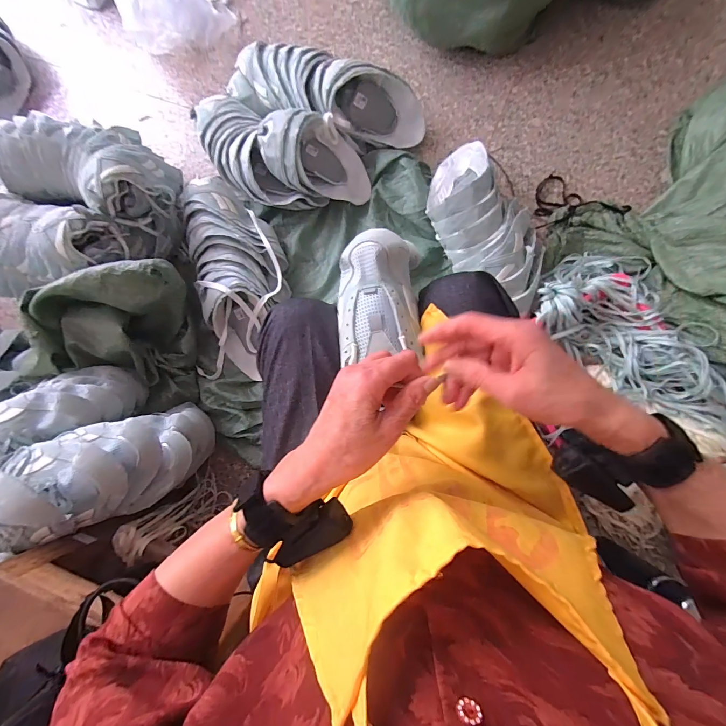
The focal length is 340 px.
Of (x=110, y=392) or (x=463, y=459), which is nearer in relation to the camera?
(x=463, y=459)

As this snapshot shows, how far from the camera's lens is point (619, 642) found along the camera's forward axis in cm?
19.6

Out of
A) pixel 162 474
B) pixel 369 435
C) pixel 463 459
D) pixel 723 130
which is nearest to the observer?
pixel 369 435

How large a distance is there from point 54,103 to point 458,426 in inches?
60.80

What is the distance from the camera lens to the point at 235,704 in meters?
0.197

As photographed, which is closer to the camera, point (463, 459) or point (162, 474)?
point (463, 459)

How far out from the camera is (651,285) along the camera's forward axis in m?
0.725

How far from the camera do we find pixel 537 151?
855 mm

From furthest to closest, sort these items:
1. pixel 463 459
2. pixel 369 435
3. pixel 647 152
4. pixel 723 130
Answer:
1. pixel 647 152
2. pixel 723 130
3. pixel 463 459
4. pixel 369 435

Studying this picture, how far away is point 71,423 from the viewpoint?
60.8cm

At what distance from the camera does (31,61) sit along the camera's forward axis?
1.069 meters

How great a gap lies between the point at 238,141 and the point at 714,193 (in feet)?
3.340

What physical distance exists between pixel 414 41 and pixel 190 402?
1.125 meters

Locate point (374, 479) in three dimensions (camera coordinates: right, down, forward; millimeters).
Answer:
(13, 126, 372)

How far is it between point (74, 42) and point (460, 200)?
52.90 inches

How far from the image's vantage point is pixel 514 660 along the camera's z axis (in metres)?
0.190

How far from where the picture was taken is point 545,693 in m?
0.177

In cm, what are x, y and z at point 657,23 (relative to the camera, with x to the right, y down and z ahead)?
(74.1, -85.2, 85.8)

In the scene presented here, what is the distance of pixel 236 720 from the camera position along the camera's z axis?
19.0 centimetres

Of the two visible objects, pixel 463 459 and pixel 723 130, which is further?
pixel 723 130

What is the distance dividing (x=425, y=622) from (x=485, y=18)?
111.3 cm

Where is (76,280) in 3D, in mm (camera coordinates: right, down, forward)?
(-546, -157, 650)

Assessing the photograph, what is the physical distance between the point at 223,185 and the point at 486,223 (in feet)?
2.021
